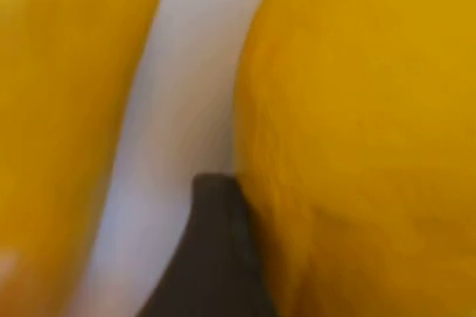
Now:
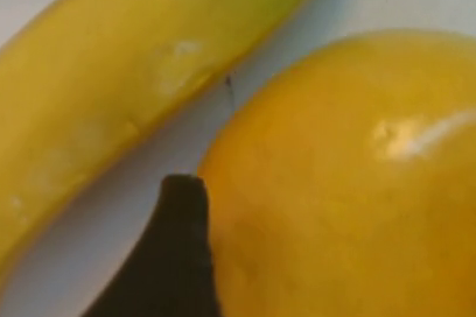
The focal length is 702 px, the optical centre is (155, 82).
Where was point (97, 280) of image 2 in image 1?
out of view
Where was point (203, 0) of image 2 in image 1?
out of view
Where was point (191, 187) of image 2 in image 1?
on the gripper
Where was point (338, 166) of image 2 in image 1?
out of view
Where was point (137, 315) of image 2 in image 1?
on the gripper
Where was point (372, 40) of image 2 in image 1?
out of view
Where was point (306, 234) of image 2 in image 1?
out of view
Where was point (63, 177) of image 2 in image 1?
out of view
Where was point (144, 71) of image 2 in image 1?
out of view
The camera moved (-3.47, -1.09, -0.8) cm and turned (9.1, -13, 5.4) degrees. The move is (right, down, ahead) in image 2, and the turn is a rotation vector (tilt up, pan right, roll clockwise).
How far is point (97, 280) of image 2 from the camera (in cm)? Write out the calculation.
Same point in image 1: out of view, so can't triangulate
Depth by eye ~ 17.4 cm
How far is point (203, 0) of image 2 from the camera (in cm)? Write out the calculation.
Same point in image 1: out of view, so can't triangulate
Depth by eye ~ 12.8 cm
